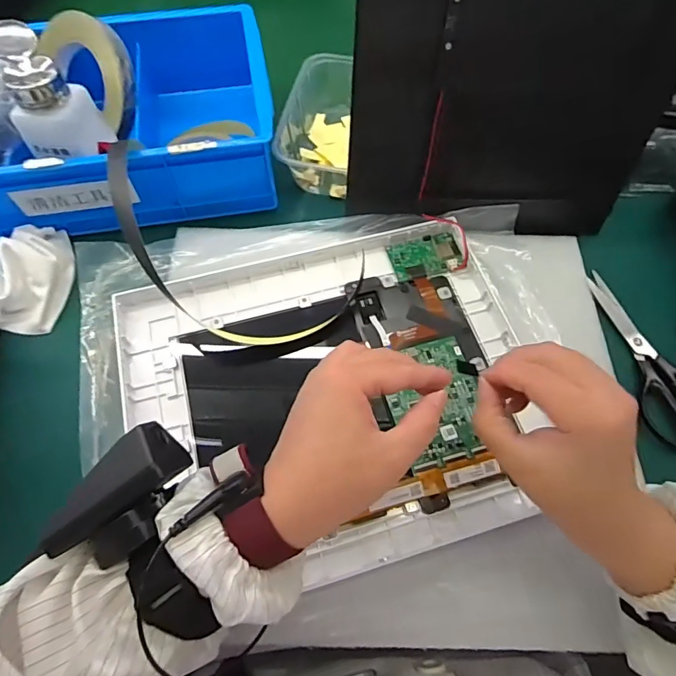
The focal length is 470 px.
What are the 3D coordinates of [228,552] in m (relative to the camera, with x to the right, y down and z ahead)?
(-0.047, 0.092, 0.202)

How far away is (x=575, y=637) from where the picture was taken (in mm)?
295

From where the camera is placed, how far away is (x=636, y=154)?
15.66 inches

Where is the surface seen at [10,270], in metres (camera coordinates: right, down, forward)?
(-0.273, -0.056, 0.392)

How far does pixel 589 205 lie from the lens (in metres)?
0.425

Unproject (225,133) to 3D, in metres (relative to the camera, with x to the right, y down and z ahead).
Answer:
(-0.112, -0.203, 0.470)

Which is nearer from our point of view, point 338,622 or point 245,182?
point 338,622

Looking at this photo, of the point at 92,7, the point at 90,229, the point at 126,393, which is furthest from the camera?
the point at 92,7

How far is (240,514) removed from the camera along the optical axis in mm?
211

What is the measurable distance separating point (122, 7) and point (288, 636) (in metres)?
0.909

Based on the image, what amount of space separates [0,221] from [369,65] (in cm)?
33.8

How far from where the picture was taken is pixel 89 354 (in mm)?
384

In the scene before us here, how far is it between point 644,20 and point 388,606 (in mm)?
428

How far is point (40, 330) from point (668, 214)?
0.591m

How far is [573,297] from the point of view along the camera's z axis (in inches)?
16.42

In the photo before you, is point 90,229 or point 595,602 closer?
point 595,602

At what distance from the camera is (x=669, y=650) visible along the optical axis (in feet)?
0.857

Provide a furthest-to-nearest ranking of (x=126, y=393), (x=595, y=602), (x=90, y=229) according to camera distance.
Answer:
(x=90, y=229) → (x=126, y=393) → (x=595, y=602)

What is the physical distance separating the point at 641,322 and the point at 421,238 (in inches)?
8.80

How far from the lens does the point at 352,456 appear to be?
0.211 m

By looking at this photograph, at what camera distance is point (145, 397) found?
364 millimetres

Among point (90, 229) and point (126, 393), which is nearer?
point (126, 393)
